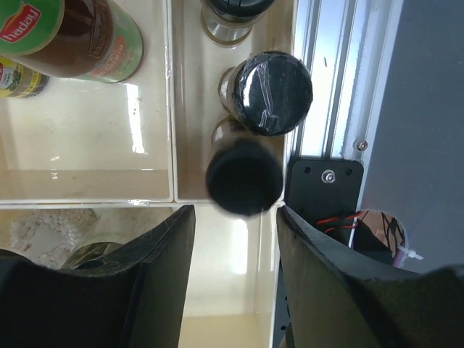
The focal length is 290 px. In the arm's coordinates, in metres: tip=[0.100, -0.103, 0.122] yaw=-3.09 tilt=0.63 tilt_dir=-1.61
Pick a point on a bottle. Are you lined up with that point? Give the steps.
Bottle: at (77, 39)
Going straight down, the gripper lands at: (228, 167)
Error right in the picture ≈ -0.066 m
Error up in the picture ≈ 0.082 m
Picture right, in the arm's axes = (cos(yaw), sin(yaw)) = (cos(-3.09), sin(-3.09)) = (-0.999, -0.052)
Picture up, in the arm's axes = (-sin(yaw), cos(yaw)) = (0.052, -0.999)
Move = error right × picture right + error up × picture up = -0.066 × (-0.999, -0.052) + 0.082 × (0.052, -0.999) = (0.070, -0.078) m
Target = tip + move = (0.100, -0.103) + (0.070, -0.078) = (0.170, -0.181) m
Distance to move = √(0.070² + (-0.078)²) = 0.105 m
Lined up (within 0.02 m)? 0.105 ≥ 0.02, so no
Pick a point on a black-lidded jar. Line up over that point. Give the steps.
Black-lidded jar: at (228, 19)
Going straight down, the gripper lands at: (228, 167)
Error right in the picture ≈ -0.002 m
Error up in the picture ≈ 0.098 m
Picture right, in the arm's axes = (cos(yaw), sin(yaw)) = (cos(-3.09), sin(-3.09)) = (-0.999, -0.052)
Picture up, in the arm's axes = (-sin(yaw), cos(yaw)) = (0.052, -0.999)
Move = error right × picture right + error up × picture up = -0.002 × (-0.999, -0.052) + 0.098 × (0.052, -0.999) = (0.007, -0.098) m
Target = tip + move = (0.100, -0.103) + (0.007, -0.098) = (0.107, -0.201) m
Distance to move = √(0.007² + (-0.098)²) = 0.098 m
Lined up to begin with (within 0.02 m)? 0.098 ≥ 0.02, so no
